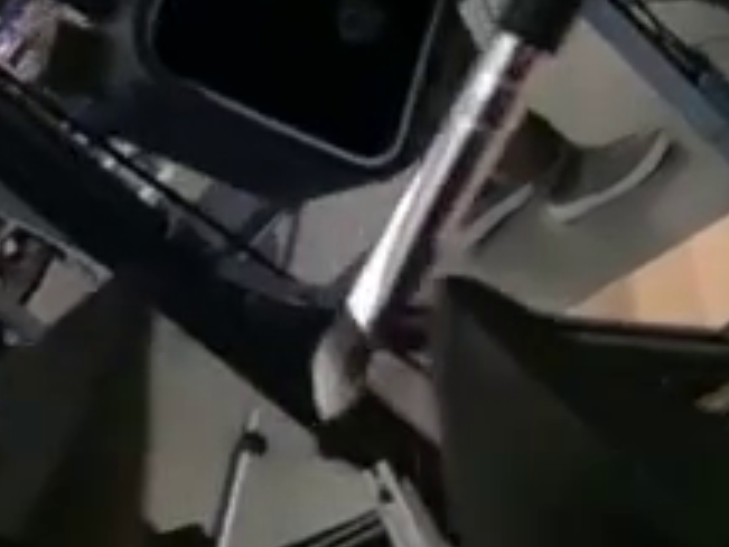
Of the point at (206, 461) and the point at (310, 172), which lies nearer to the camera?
The point at (310, 172)
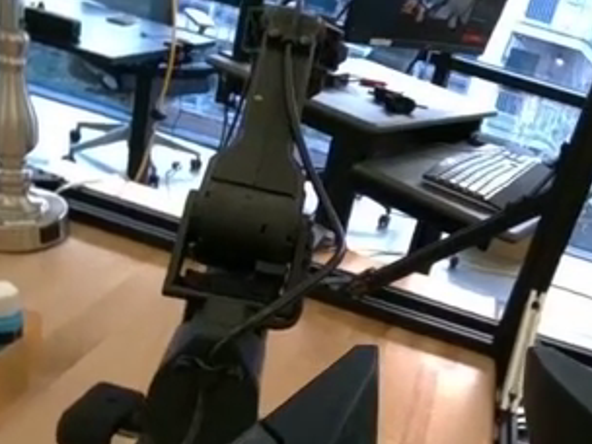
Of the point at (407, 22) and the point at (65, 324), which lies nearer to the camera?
The point at (65, 324)
